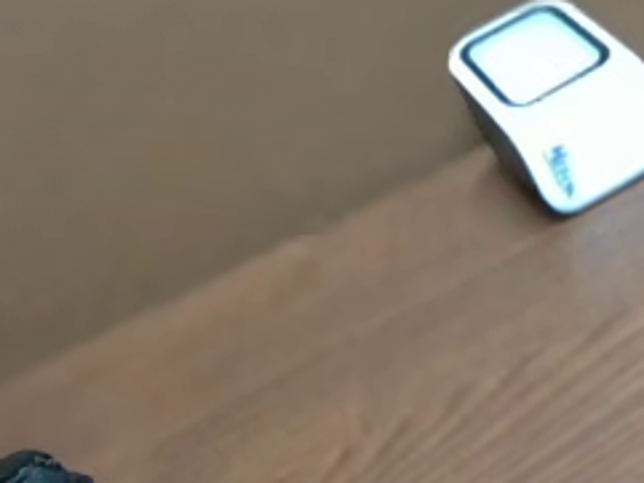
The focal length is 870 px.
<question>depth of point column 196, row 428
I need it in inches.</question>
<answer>19.7</answer>
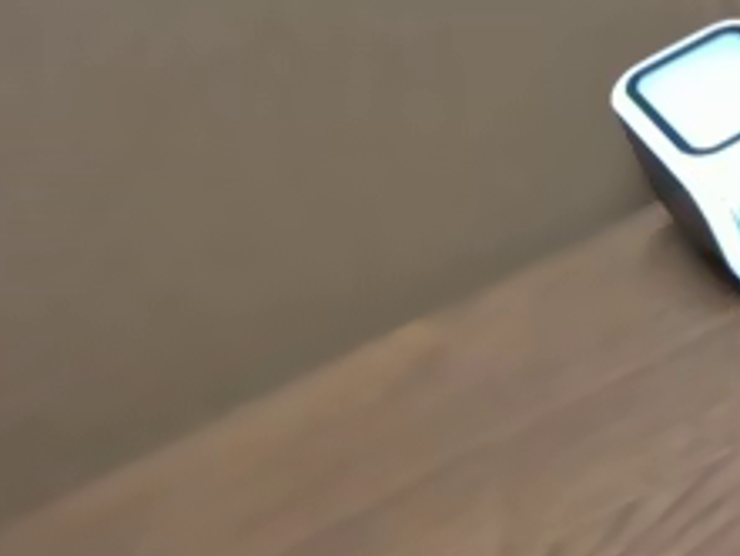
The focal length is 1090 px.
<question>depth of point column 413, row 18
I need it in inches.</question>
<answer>23.5</answer>
